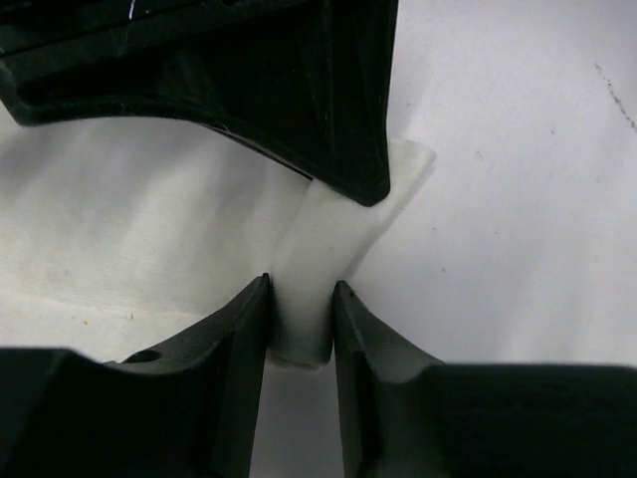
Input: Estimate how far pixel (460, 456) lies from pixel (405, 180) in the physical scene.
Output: about 153 millimeters
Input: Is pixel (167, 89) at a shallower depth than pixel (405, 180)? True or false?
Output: true
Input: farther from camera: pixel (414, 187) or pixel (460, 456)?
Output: pixel (414, 187)
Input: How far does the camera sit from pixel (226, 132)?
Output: about 114 millimeters
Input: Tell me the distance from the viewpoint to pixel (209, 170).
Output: about 174 millimeters
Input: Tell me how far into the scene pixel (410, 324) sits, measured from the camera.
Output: about 158 millimeters
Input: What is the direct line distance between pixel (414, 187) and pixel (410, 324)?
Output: about 61 millimeters
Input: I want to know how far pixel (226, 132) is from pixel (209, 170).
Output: about 64 millimeters
